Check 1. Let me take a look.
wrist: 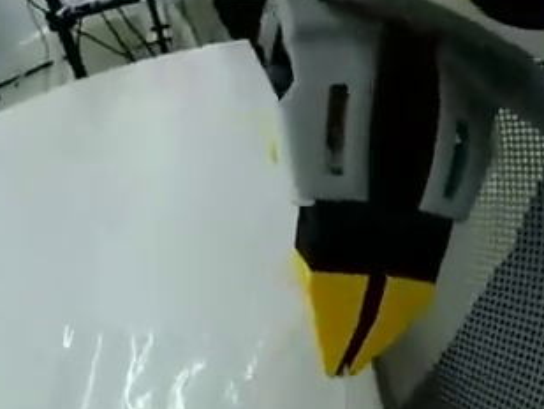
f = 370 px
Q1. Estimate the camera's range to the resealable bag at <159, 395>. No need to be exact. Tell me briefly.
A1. 19 centimeters or so.

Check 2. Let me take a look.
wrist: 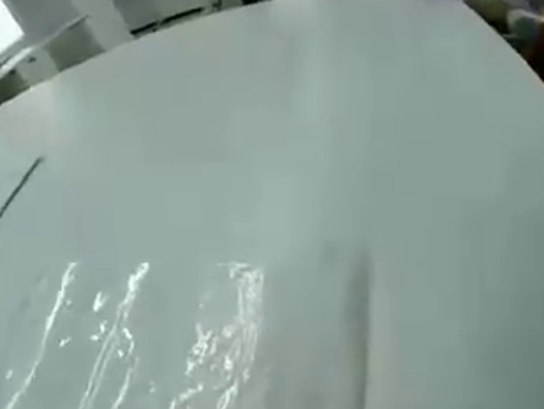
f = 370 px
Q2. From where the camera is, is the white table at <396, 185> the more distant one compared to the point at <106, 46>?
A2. No.

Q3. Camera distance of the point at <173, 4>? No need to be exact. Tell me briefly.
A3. Looks like 428 centimeters.

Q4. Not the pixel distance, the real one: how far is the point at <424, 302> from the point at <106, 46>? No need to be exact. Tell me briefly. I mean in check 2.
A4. About 462 centimeters, straight-line.

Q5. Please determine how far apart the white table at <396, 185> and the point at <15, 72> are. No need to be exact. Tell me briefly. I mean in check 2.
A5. Roughly 328 centimeters in a straight line.

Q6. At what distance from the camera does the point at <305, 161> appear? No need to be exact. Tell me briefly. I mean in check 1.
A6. About 11 centimeters.

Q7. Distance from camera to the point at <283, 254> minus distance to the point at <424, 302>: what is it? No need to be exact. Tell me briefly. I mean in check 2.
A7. I'd say 4 centimeters.

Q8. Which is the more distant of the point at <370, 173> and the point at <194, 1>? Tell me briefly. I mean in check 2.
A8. The point at <194, 1> is further away.

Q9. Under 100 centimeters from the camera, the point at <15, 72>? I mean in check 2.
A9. No.

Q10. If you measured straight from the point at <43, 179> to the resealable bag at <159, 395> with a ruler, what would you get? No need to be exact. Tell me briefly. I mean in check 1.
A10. They're about 33 centimeters apart.

